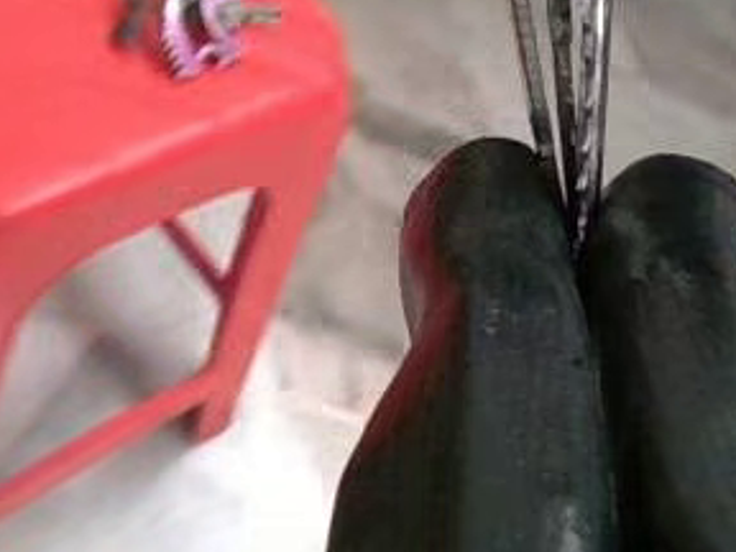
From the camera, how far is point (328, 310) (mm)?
Somewhere near 1021 mm.
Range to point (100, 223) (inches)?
About 19.5 in.
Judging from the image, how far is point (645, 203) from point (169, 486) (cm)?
My estimate is 83.5 cm.
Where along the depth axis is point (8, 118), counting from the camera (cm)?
That's 47.6 cm.
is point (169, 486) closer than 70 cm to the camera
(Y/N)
N
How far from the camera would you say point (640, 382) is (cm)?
About 6.7 cm from the camera.
